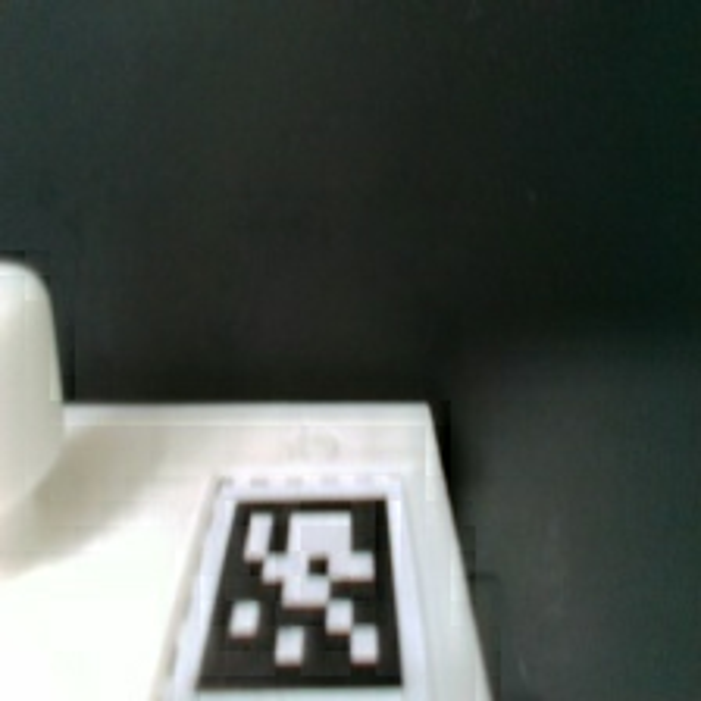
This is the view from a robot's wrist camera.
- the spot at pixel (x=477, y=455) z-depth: 9.2 cm.
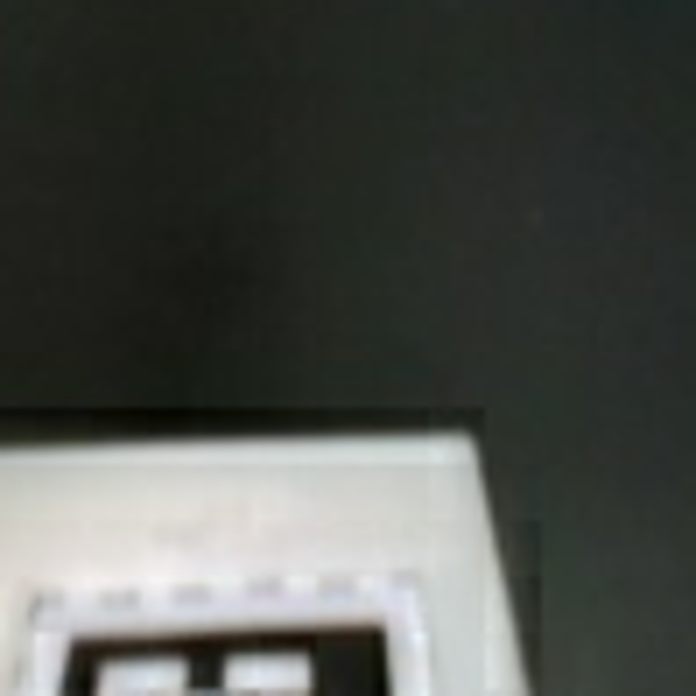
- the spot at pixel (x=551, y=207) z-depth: 13.9 cm.
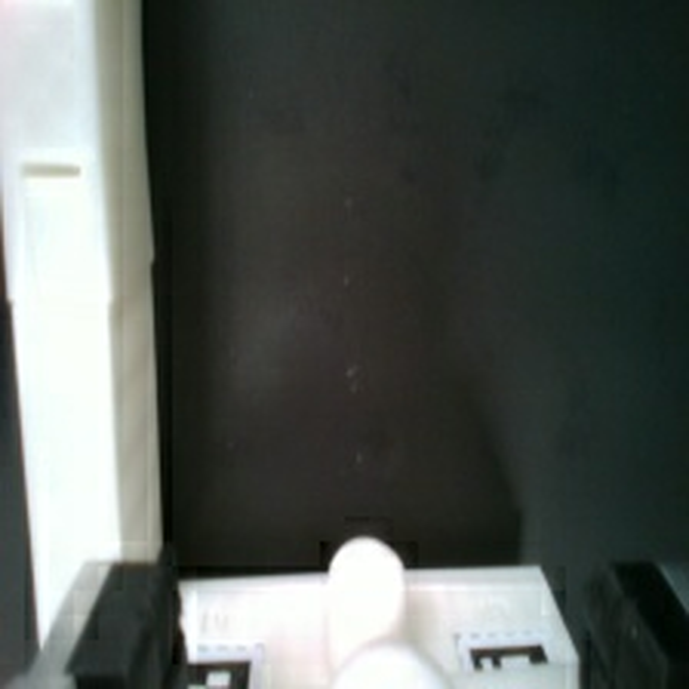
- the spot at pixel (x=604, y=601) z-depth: 8.2 cm.
